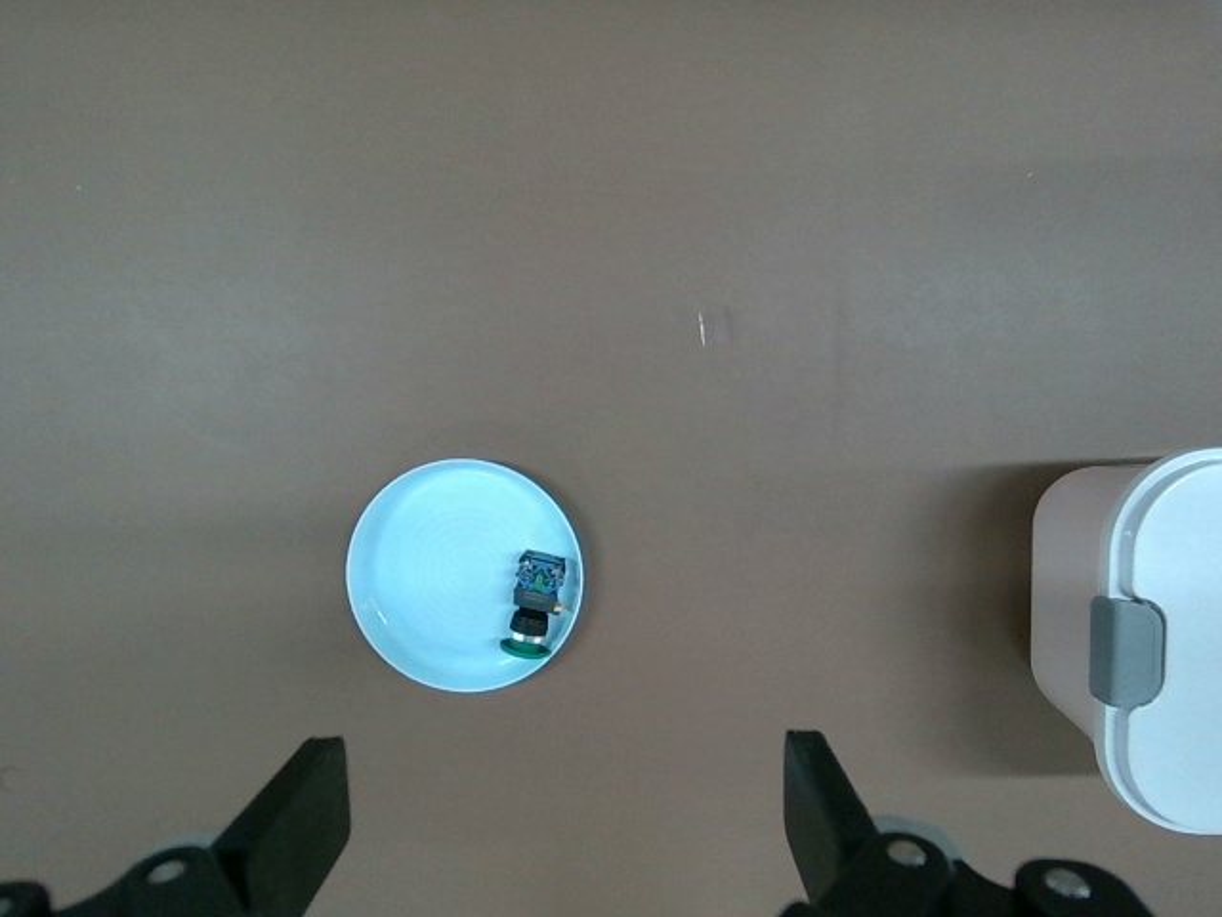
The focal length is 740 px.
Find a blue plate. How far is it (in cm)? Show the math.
Pixel: (430, 583)
Edge pixels: (346, 575), (583, 575)
Size in pixels = 583 − 346 = 237 px
True size ≈ 18.5 cm
Depth = focal length × true size ÷ size in pixels = 740 × 18.5 ÷ 237 = 57.8 cm
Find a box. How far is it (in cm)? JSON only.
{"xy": [1165, 652], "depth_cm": 43.3}
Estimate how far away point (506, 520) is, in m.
0.585
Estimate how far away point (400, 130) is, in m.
0.560
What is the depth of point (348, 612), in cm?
59.6
